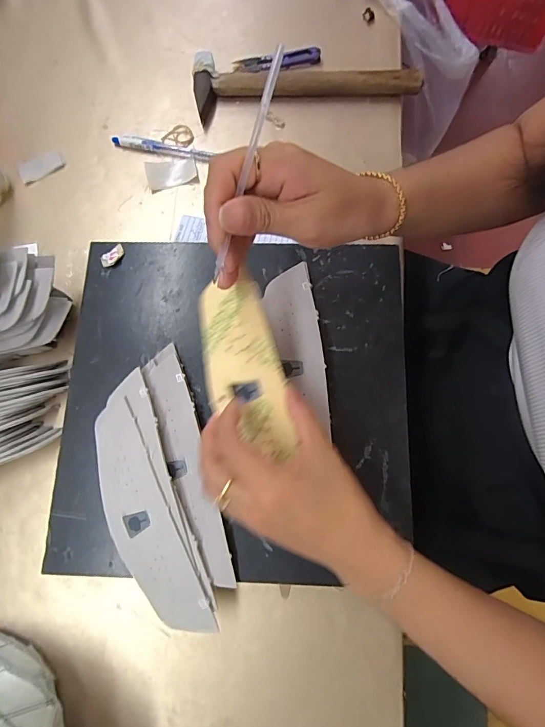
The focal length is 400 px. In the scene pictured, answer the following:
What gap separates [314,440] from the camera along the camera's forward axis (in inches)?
10.48

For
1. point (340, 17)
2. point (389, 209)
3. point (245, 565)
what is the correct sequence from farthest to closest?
1. point (340, 17)
2. point (245, 565)
3. point (389, 209)

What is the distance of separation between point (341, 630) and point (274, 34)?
25.27 inches

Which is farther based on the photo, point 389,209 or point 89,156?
point 89,156

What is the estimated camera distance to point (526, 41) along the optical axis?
35.06 inches

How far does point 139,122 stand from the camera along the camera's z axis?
0.459 m

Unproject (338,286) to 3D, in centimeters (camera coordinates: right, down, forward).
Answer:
(6.3, -7.3, 38.0)

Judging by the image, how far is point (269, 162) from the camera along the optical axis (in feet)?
0.723

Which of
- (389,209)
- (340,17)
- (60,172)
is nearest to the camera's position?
(389,209)

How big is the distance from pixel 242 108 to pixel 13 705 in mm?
583

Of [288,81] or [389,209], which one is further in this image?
[288,81]

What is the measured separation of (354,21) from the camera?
19.18 inches

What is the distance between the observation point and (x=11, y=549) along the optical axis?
353 mm

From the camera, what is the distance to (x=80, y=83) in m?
0.477

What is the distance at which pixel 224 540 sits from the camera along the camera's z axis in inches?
12.63

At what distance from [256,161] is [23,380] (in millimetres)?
279

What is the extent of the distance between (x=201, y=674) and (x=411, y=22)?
717 millimetres

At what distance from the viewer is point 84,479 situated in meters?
0.342

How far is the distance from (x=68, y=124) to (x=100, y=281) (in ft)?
0.732

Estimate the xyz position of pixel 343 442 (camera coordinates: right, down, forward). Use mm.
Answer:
(61, 68, 345)

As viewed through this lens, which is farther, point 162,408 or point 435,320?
point 435,320

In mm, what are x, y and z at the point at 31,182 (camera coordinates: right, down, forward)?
(-266, -200, 442)

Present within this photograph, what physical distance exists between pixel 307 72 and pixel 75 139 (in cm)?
27.5
